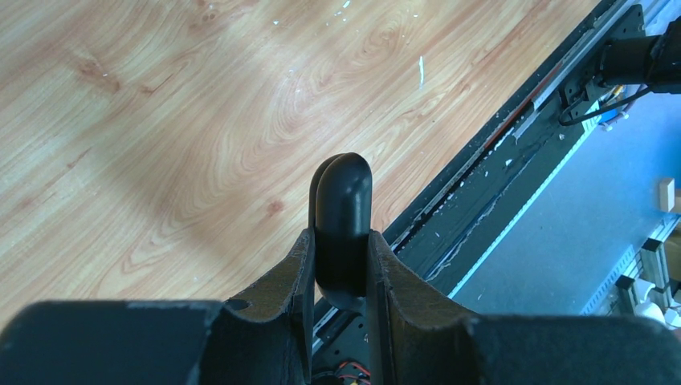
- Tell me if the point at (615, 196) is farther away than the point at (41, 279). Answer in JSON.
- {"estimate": true}
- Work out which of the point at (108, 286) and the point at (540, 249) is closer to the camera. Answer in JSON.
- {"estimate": "point at (108, 286)"}
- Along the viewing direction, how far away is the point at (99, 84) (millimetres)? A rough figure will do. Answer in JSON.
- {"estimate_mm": 244}
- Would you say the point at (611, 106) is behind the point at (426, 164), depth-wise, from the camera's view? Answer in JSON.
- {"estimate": true}
